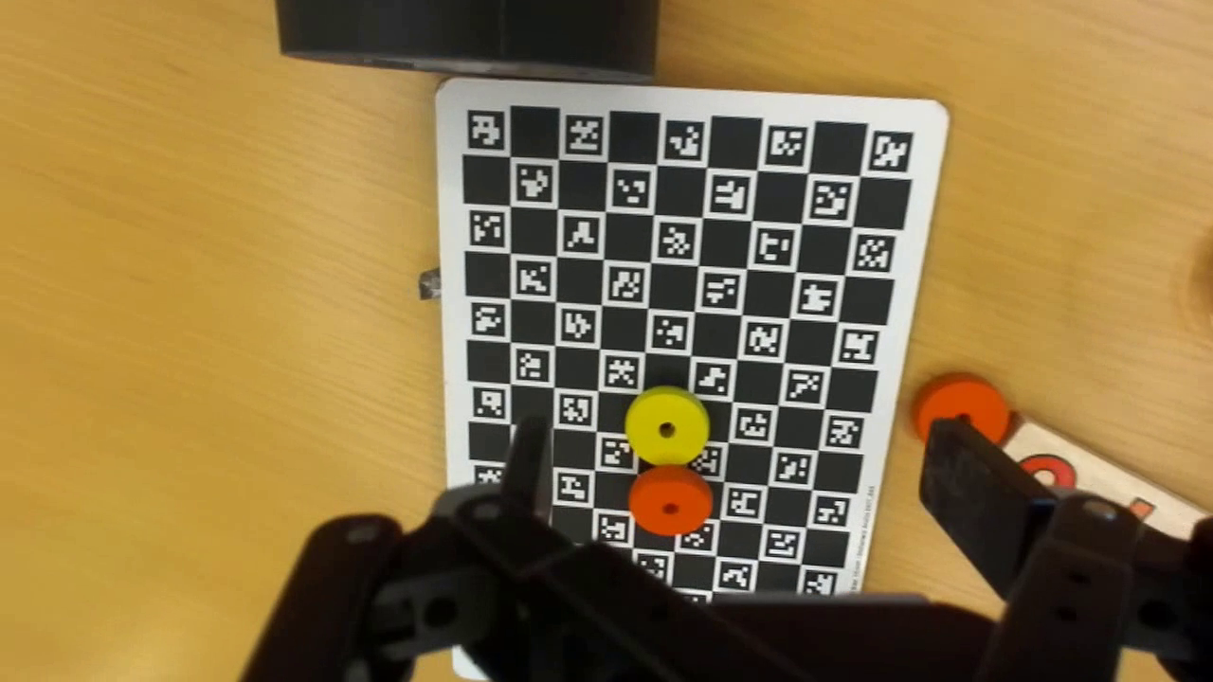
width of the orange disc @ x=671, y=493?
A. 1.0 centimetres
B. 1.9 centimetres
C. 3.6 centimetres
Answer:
C.
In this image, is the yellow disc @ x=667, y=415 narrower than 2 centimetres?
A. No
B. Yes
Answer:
A.
